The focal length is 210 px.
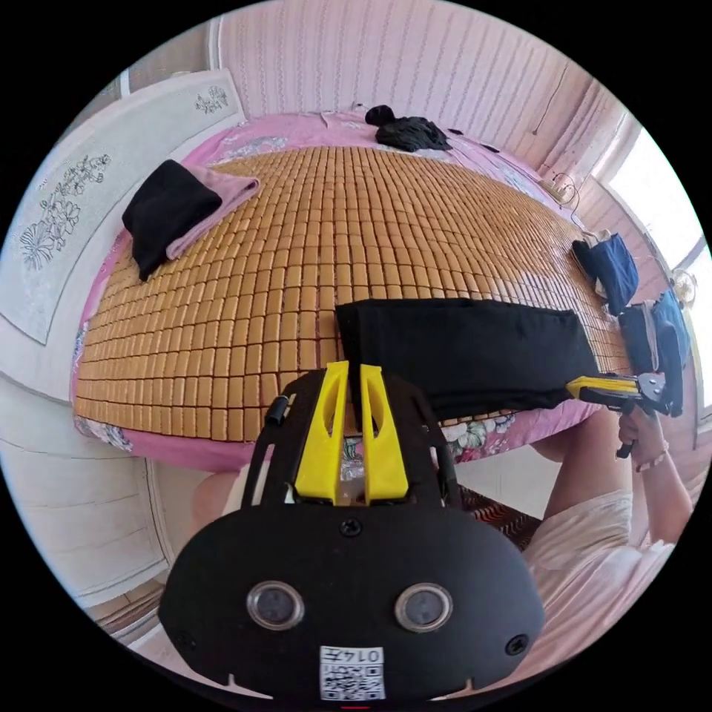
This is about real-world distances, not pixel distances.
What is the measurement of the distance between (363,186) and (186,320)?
43.4cm

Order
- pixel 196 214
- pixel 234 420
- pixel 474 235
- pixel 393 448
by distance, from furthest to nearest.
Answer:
pixel 474 235 > pixel 196 214 > pixel 234 420 > pixel 393 448

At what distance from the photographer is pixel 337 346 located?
250 mm

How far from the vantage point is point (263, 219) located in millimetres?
313

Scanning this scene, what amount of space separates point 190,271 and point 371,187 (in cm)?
40.0

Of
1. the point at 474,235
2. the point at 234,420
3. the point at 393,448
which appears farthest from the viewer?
the point at 474,235

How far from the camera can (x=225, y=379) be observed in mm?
227

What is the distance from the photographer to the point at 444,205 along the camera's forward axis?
37.6 centimetres

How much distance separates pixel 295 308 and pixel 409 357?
15.5 cm

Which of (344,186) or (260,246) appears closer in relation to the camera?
(260,246)

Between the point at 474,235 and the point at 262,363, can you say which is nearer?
the point at 262,363

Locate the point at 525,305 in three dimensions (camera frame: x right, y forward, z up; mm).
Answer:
(295, 290, 100)

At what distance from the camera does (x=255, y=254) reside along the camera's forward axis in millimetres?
284

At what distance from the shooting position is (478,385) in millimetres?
231

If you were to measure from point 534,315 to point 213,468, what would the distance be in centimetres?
54.5

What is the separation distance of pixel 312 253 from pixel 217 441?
0.29 m

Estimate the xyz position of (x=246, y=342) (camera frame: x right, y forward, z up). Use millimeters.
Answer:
(-141, 242, 26)

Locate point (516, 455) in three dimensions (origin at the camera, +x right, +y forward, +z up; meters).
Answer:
(0.715, 0.724, -0.415)

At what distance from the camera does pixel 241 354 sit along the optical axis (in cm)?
23.7

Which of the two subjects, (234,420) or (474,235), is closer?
(234,420)

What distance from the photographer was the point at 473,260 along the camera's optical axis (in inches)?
12.63

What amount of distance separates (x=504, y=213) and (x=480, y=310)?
1.499ft

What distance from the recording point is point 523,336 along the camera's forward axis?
10.25 inches
